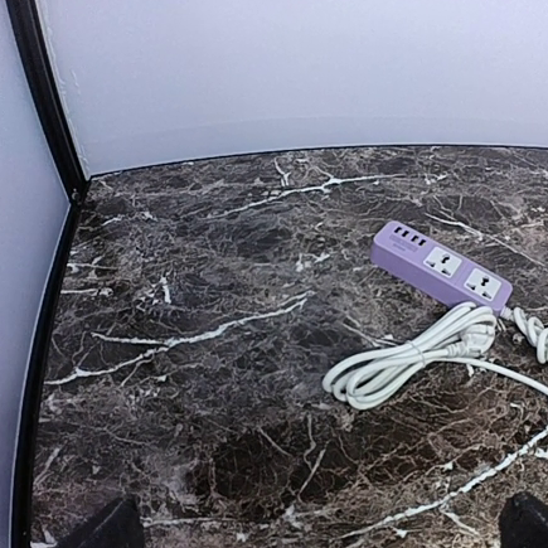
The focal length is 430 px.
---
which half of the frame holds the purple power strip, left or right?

right

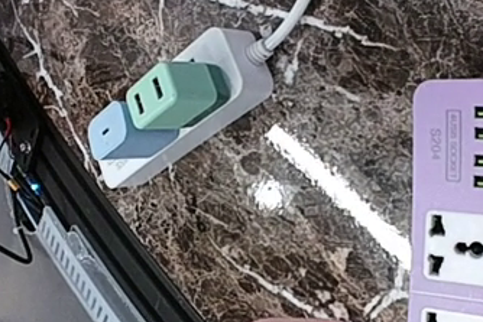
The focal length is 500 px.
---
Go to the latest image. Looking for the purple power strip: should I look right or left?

right

